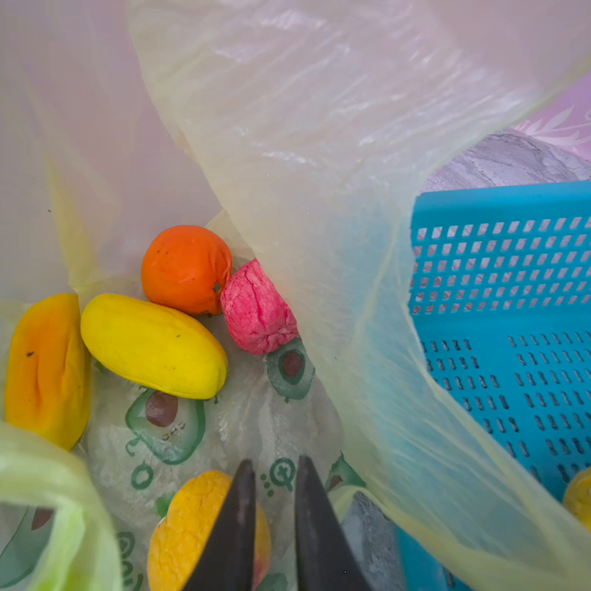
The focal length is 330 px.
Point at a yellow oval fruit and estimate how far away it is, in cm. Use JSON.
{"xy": [150, 343], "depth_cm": 23.7}
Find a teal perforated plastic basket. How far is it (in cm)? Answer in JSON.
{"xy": [577, 302], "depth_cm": 27.4}
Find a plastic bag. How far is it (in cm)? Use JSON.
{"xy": [419, 68], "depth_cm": 8.4}
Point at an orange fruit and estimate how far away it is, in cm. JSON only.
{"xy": [180, 536], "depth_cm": 16.3}
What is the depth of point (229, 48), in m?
0.097
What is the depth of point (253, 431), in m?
0.245
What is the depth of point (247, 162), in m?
0.117
